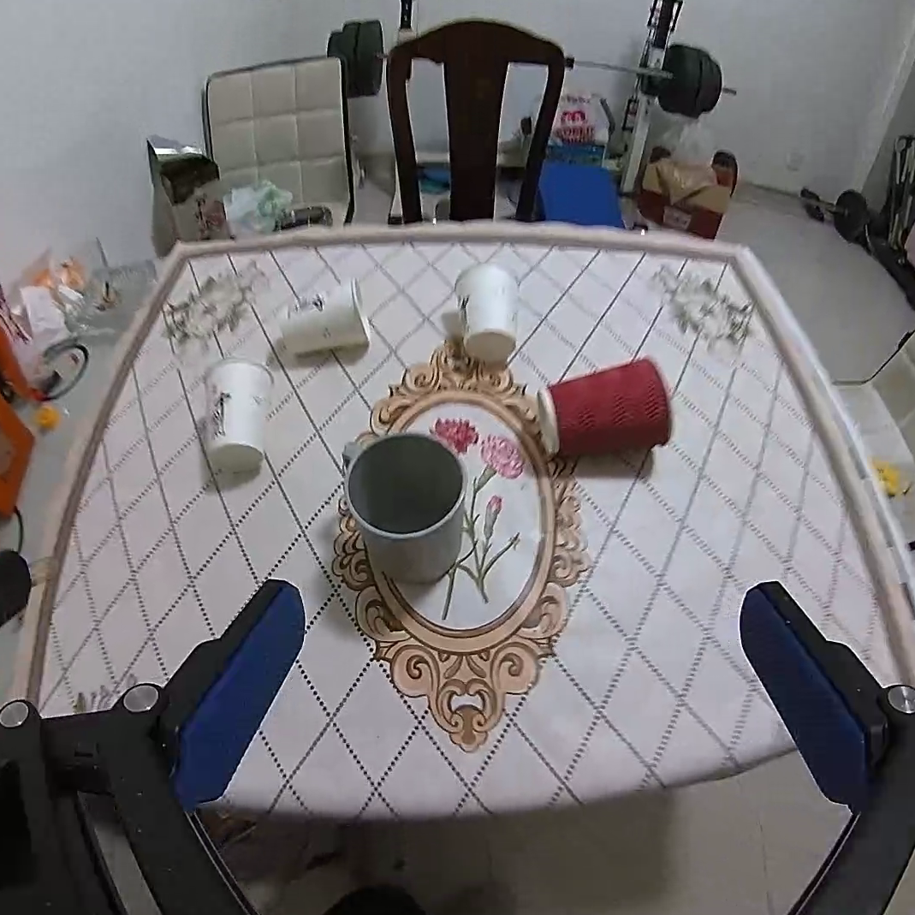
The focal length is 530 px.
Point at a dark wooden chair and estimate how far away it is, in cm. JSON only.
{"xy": [473, 118], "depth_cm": 110.8}
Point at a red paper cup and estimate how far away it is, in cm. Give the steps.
Pixel: (608, 407)
Endpoints: (592, 371), (617, 456)
Size in pixels = √((617 - 592)² + (456 - 371)²) = 89 px
Real size ≈ 8.1 cm
Distance from the camera = focal length × real size / size in pixels = 530 × 8.1 / 89 = 48.2 cm
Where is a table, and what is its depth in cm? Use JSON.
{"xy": [696, 692], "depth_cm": 37.4}
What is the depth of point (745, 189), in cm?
247.8
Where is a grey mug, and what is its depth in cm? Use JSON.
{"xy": [406, 508], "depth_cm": 40.9}
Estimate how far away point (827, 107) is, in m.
2.062
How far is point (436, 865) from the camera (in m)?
0.750
